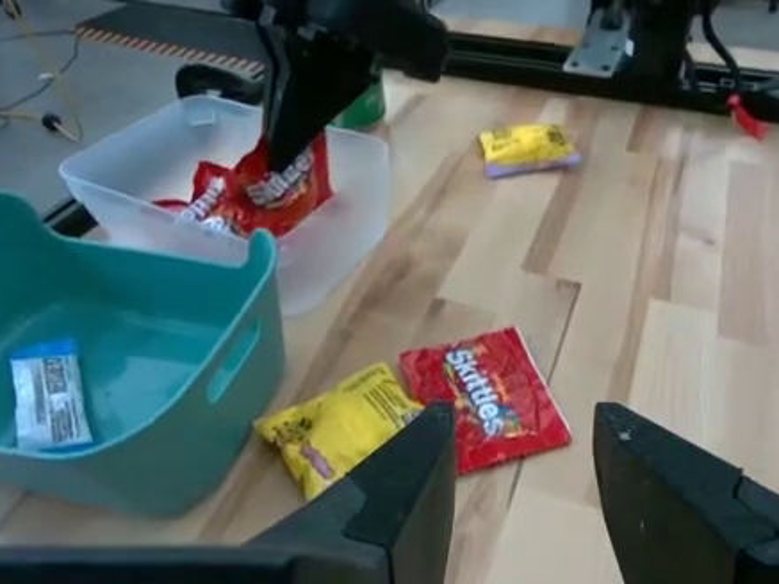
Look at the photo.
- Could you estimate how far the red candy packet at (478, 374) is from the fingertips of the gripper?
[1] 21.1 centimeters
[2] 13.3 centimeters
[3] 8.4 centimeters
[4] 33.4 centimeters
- 1
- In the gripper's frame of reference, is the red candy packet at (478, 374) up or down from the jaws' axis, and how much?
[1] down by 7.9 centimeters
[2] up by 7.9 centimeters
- 1
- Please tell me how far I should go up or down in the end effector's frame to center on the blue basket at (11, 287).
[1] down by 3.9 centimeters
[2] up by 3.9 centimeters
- 1
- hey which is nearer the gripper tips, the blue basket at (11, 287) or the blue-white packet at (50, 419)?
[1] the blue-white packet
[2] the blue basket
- 1
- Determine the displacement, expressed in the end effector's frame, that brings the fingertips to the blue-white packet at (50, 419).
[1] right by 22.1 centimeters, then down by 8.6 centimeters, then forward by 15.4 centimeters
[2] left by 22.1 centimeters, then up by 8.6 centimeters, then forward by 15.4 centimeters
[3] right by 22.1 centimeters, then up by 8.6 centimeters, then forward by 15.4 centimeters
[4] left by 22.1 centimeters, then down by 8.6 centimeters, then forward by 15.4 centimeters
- 4
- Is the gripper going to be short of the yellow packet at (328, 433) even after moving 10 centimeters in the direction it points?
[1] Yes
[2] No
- 1
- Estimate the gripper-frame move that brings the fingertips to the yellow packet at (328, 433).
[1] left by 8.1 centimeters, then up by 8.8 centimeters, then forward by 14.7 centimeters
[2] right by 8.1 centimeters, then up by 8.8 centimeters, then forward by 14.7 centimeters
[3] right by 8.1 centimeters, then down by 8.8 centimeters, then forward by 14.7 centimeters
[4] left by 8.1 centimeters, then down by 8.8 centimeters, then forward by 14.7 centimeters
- 4
